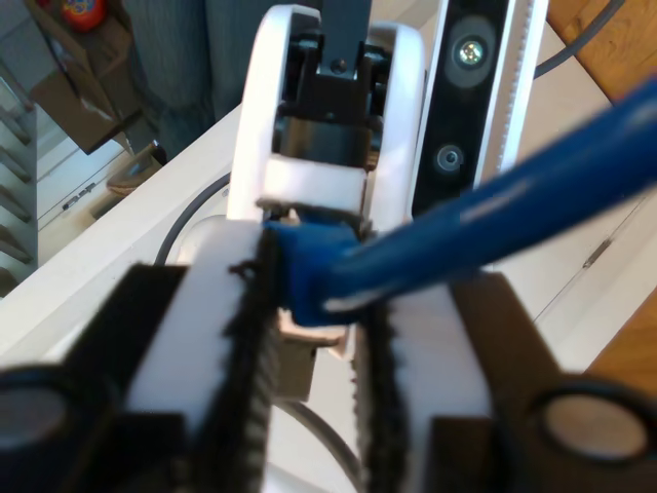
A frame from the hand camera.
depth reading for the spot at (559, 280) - 178 centimeters
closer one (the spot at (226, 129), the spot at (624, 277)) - the spot at (226, 129)
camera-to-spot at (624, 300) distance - 181 centimeters
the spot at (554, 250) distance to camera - 179 centimeters
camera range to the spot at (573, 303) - 178 centimeters
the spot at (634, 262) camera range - 184 centimeters
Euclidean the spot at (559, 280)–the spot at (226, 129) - 102 centimeters
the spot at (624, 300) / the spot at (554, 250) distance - 25 centimeters
